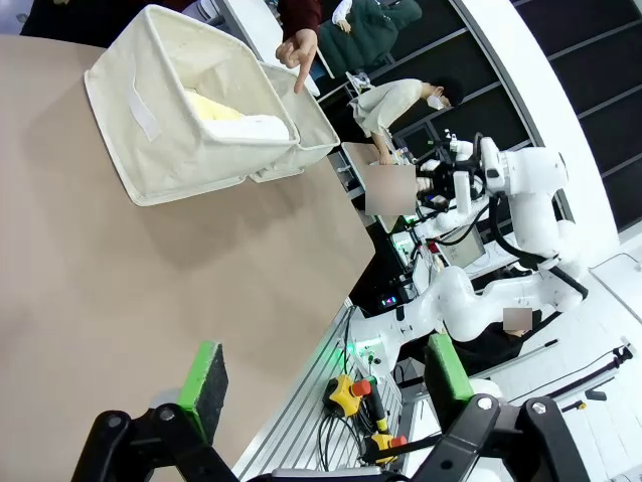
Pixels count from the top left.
The real-world distance between the pale yellow towel at (215, 105) and the spot at pixel (430, 303) is approximately 80 cm.
The z-distance from the camera to the pale yellow towel at (215, 105) is 53 cm.
Between the spot at pixel (486, 82) and the spot at pixel (430, 303), the more distant from the lens is the spot at pixel (486, 82).
The distance between the lens and the spot at pixel (185, 343) is 38 cm.
Looking through the camera, the spot at pixel (557, 27) is about 344 cm away.
From the viewpoint, the spot at pixel (376, 29) is farther than the spot at pixel (346, 202) by approximately 149 cm.
Relative to the camera, the spot at pixel (525, 83) sits at a depth of 379 cm.
